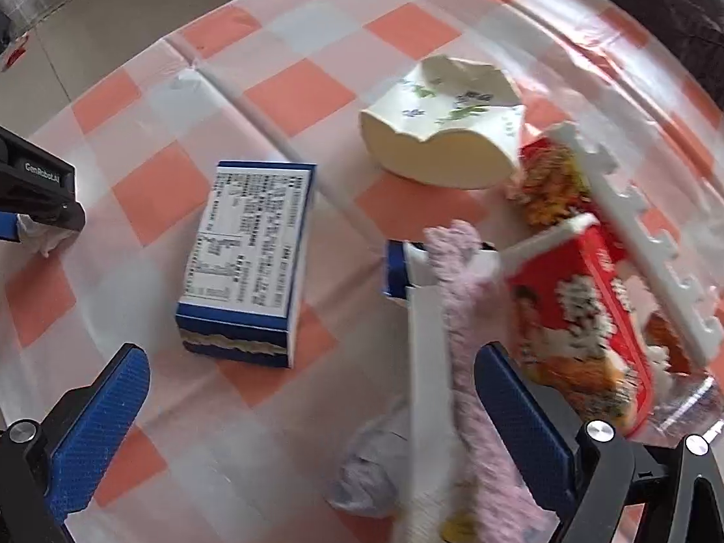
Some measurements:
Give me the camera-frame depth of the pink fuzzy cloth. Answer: 5.7 inches from the camera.
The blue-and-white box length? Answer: Approximately 4.1 inches.
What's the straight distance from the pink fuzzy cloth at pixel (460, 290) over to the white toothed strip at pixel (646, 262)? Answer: It's about 4.0 inches.
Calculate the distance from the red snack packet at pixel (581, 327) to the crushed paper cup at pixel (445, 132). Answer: I get 4.4 inches.
